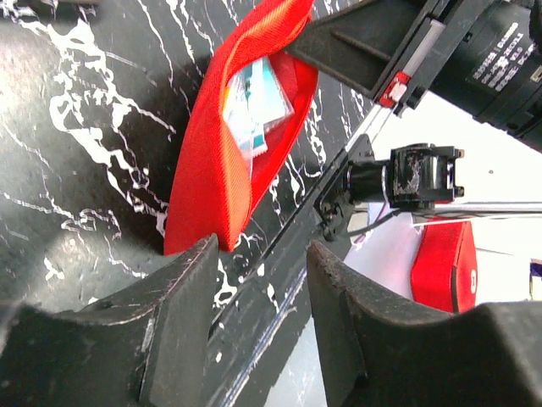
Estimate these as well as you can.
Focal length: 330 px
Would you say the red pouch @ (215, 195) is left or right of the gripper?
Answer: left
How far away along the pointing direction is the red pouch @ (215, 195) from the gripper fingertips? (in mm) Just the number.
Answer: 23
